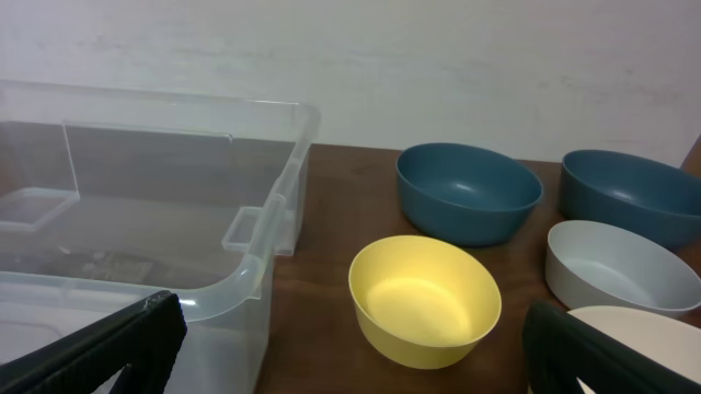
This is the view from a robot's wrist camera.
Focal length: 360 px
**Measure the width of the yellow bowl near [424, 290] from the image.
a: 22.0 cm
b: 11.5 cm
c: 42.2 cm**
b: 11.5 cm

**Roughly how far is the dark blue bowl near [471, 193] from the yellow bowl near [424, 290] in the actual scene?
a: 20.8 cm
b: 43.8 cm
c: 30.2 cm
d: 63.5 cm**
a: 20.8 cm

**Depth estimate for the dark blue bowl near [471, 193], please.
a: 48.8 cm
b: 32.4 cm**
a: 48.8 cm

